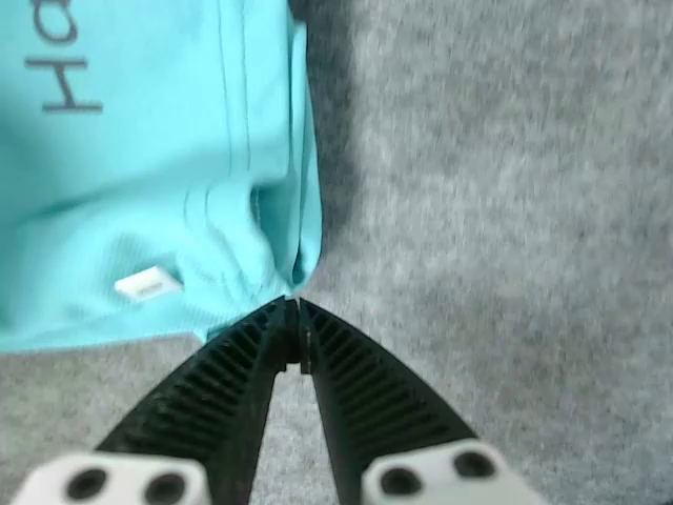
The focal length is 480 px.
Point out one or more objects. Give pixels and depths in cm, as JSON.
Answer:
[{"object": "white tag", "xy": [146, 283], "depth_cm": 16.9}, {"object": "teal shirt", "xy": [158, 157], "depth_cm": 16.1}]

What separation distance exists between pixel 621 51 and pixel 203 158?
141mm

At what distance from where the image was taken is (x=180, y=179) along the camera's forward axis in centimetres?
16.1

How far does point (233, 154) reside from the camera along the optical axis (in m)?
0.16

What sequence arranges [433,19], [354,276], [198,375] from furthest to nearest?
[354,276]
[433,19]
[198,375]

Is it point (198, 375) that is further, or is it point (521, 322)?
point (521, 322)

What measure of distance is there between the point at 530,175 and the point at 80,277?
0.529 feet

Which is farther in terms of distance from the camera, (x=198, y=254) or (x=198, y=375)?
(x=198, y=254)

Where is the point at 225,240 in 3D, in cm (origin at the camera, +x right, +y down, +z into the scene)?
(-3.5, -0.2, 15.9)

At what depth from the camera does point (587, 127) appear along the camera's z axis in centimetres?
16.3

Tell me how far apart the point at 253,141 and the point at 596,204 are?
0.12 metres

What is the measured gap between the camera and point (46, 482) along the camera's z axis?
7.1cm

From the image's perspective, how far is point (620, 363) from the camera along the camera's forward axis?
20.1 cm

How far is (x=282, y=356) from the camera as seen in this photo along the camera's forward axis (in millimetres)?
122

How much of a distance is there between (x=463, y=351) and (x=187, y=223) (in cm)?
12.4

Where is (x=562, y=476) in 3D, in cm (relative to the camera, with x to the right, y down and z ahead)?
(11.1, 11.0, 22.9)

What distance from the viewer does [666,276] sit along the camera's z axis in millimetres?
183

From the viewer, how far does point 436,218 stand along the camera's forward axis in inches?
7.05
